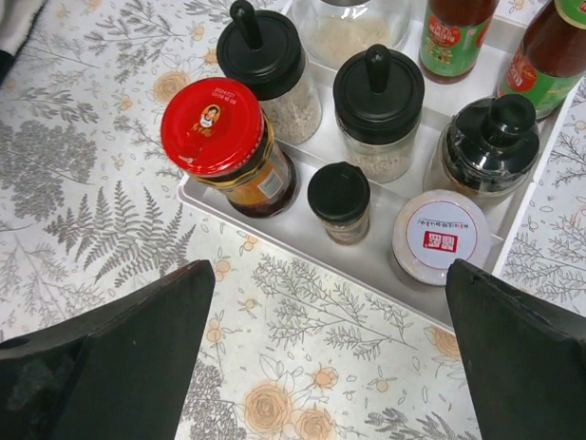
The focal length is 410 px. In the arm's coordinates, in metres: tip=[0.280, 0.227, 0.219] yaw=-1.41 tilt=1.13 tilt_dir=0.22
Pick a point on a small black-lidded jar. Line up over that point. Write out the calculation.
Small black-lidded jar: at (338, 195)
Spot straight below the gripper: (360, 299)
Gap right in the image ≈ -0.007 m
Gap up in the image ≈ 0.060 m
Image right, in the arm's axes = (cos(yaw), sin(yaw)) = (cos(-1.41), sin(-1.41)) = (0.160, -0.987)
Image up, in the arm's axes = (-sin(yaw), cos(yaw)) = (0.987, 0.160)
Move = gap right × image right + gap up × image up = -0.007 × (0.160, -0.987) + 0.060 × (0.987, 0.160) = (0.058, 0.017) m
Goal = tip + move = (0.280, 0.227) + (0.058, 0.017) = (0.338, 0.244) m
Length of the move = √(0.058² + 0.017²) = 0.060 m
Lined up before moving (within 0.02 m)? 0.060 ≥ 0.02, so no
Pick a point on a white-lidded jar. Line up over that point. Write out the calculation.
White-lidded jar: at (442, 233)
Spot straight below the gripper: (360, 299)
Gap right in the image ≈ 0.058 m
Gap up in the image ≈ 0.035 m
Image right, in the arm's axes = (cos(yaw), sin(yaw)) = (cos(-1.41), sin(-1.41)) = (0.160, -0.987)
Image up, in the arm's axes = (-sin(yaw), cos(yaw)) = (0.987, 0.160)
Move = gap right × image right + gap up × image up = 0.058 × (0.160, -0.987) + 0.035 × (0.987, 0.160) = (0.044, -0.052) m
Goal = tip + move = (0.280, 0.227) + (0.044, -0.052) = (0.324, 0.175) m
Length of the move = √(0.044² + (-0.052)²) = 0.068 m
Lined up before moving (within 0.02 m)? 0.068 ≥ 0.02, so no
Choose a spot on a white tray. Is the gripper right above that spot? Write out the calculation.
White tray: at (293, 230)
Spot straight below the gripper: (360, 299)
Gap right in the image ≈ -0.059 m
Gap up in the image ≈ 0.061 m
Image right, in the arm's axes = (cos(yaw), sin(yaw)) = (cos(-1.41), sin(-1.41)) = (0.160, -0.987)
Image up, in the arm's axes = (-sin(yaw), cos(yaw)) = (0.987, 0.160)
Move = gap right × image right + gap up × image up = -0.059 × (0.160, -0.987) + 0.061 × (0.987, 0.160) = (0.051, 0.068) m
Goal = tip + move = (0.280, 0.227) + (0.051, 0.068) = (0.331, 0.295) m
Length of the move = √(0.051² + 0.068²) = 0.085 m
Lined up (within 0.02 m)? 0.085 ≥ 0.02, so no
